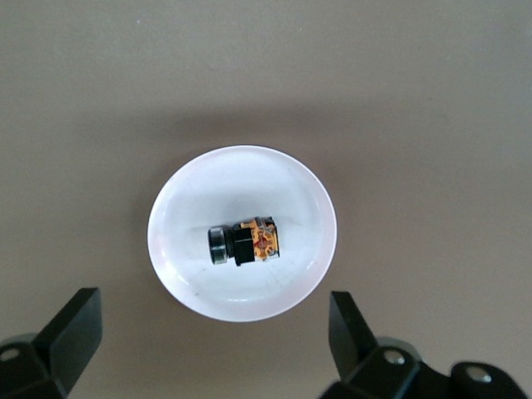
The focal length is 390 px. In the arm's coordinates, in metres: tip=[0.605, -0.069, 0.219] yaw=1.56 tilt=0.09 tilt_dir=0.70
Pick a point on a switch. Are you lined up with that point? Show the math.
Switch: pixel (244, 244)
Spot straight below the gripper: (216, 178)
Gap right in the picture ~ 0.024 m
Gap up in the picture ~ -0.058 m
Picture right, in the arm's axes = (cos(yaw), sin(yaw)) = (cos(1.56), sin(1.56)) = (0.011, 1.000)
Picture up, in the arm's axes = (-sin(yaw), cos(yaw)) = (-1.000, 0.011)
Move = gap right * picture right + gap up * picture up = 0.024 * (0.011, 1.000) + (-0.058) * (-1.000, 0.011) = (0.058, 0.023) m
Target = tip + move = (0.605, -0.069) + (0.058, 0.023) = (0.663, -0.046) m
Distance to move = sqrt(0.058**2 + 0.023**2) = 0.062 m
Lined up (within 0.02 m)? 0.062 >= 0.02, so no
